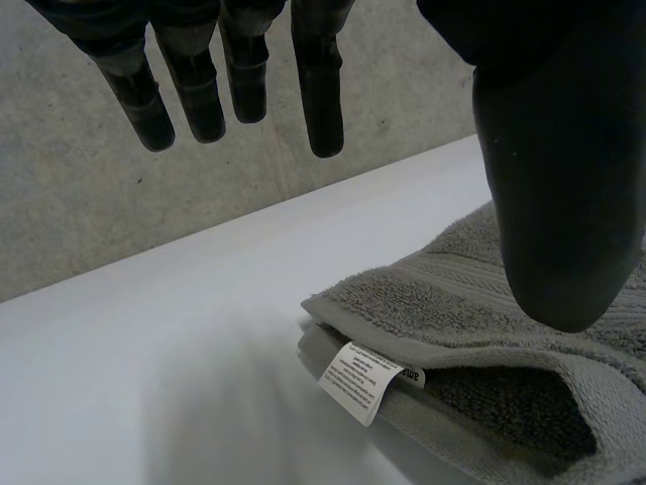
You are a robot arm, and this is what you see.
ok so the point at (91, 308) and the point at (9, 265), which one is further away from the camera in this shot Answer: the point at (9, 265)
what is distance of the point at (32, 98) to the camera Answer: approx. 496 mm
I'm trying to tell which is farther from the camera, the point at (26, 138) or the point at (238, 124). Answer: the point at (238, 124)
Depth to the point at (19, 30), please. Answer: approx. 477 mm
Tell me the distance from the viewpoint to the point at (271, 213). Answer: approx. 619 mm
